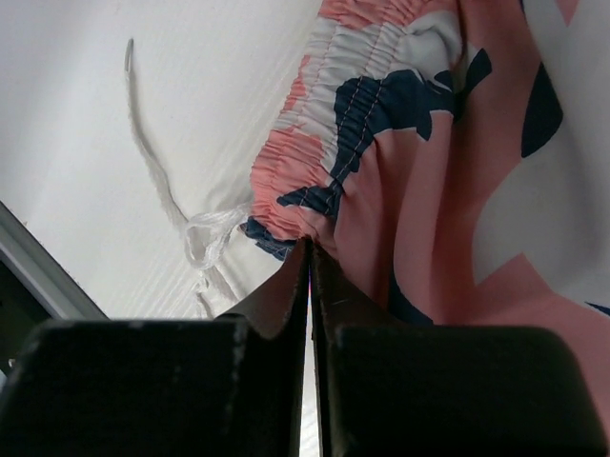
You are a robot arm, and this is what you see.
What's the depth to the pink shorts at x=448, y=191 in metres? 0.147
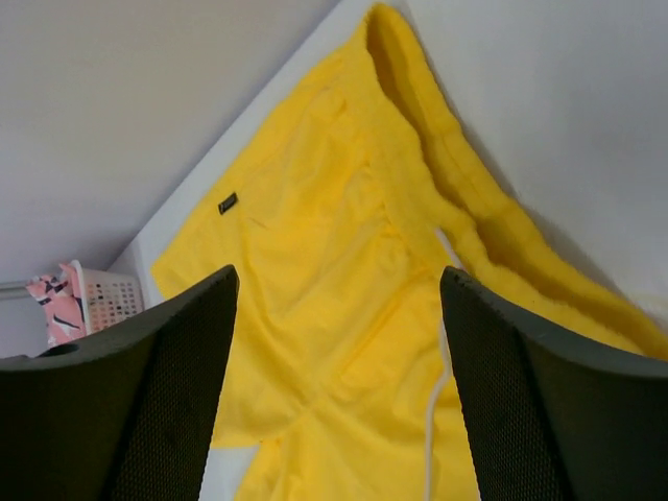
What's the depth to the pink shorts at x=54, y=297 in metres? 0.709
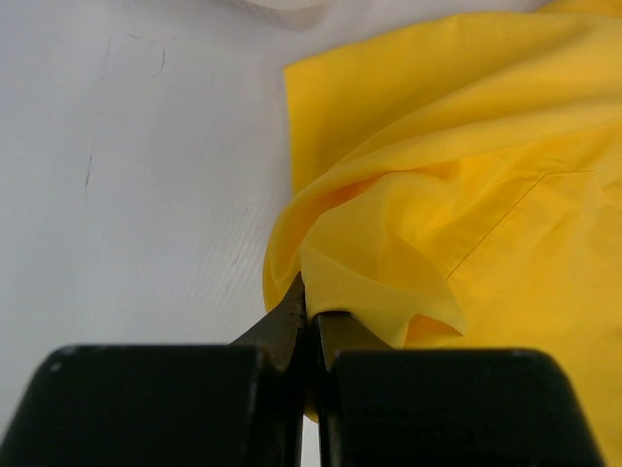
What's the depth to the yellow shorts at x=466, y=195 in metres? 0.215
